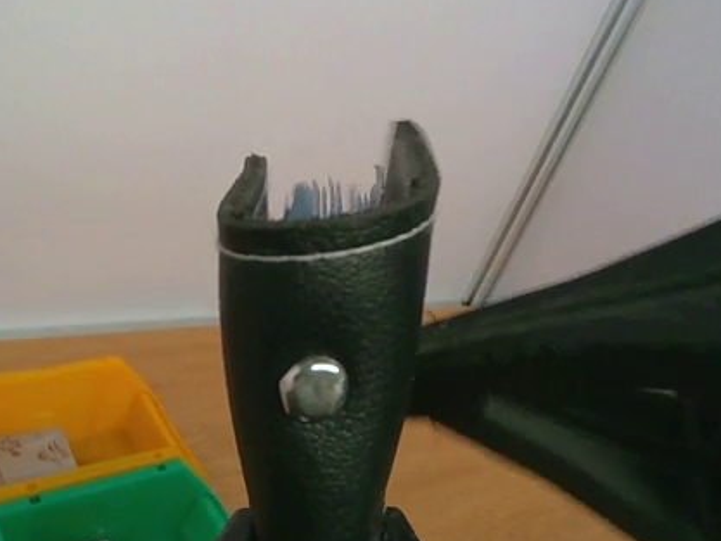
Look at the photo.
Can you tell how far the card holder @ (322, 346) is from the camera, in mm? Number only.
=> 62
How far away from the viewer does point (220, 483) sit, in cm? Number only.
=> 57.9
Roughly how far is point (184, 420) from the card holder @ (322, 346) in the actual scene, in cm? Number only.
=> 60.7
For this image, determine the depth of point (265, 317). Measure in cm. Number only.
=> 6.1
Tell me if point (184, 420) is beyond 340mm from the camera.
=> Yes
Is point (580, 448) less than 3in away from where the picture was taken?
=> No
